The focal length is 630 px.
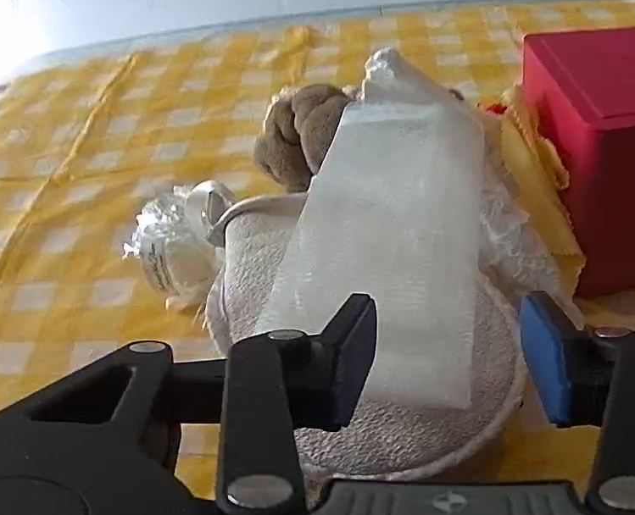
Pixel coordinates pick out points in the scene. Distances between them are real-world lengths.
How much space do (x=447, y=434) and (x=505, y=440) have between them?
0.219ft

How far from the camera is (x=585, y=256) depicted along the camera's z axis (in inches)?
12.67

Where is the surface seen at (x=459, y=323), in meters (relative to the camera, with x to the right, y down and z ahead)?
(0.054, 0.026, 0.243)

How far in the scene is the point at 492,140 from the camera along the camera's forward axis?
1.095 ft

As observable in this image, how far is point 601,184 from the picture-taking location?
290 millimetres

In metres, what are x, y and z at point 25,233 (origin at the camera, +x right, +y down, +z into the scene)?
(-0.237, -0.011, 0.473)

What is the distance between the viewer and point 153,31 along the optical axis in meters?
1.852

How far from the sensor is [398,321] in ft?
0.810

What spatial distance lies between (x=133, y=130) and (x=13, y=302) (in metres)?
0.222

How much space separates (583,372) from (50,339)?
36.2cm

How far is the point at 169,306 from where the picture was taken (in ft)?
1.268

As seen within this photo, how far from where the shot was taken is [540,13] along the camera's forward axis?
653 millimetres

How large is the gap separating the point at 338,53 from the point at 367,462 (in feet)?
1.588

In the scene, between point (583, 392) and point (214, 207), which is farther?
point (214, 207)

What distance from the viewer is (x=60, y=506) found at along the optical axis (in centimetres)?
6.4

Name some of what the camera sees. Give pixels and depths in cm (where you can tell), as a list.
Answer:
- brown plush toy (298, 134): 35.0 cm
- yellow-and-white checked tablecloth (47, 185): 52.3 cm
- small crinkly clear packet (169, 244)

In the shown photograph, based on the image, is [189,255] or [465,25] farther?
[465,25]

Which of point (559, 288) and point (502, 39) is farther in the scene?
point (502, 39)
